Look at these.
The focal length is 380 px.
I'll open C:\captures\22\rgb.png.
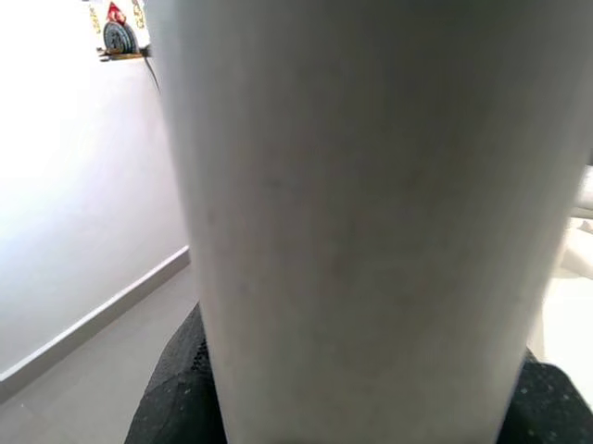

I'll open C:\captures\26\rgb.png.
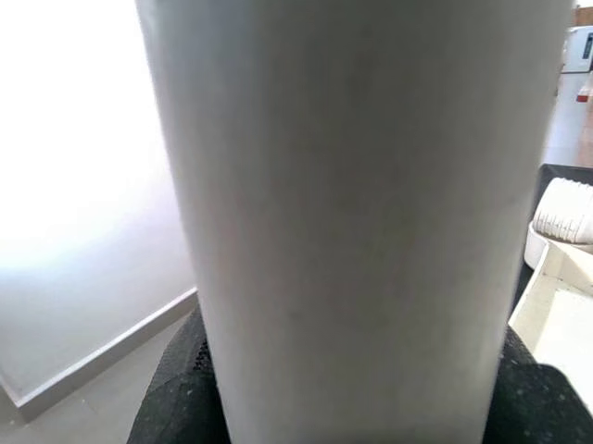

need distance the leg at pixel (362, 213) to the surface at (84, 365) 127.9 cm
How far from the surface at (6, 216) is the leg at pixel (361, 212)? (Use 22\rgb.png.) 114.6 cm
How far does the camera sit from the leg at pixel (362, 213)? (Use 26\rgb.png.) 5.2 cm
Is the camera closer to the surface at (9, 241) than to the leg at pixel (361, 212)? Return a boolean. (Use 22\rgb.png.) false
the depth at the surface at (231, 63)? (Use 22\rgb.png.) 5.0 cm
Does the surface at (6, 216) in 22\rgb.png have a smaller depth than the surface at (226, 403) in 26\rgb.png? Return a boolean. false
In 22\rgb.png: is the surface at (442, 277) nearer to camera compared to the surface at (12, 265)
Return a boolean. true
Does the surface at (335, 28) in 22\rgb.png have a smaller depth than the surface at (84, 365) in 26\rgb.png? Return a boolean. true
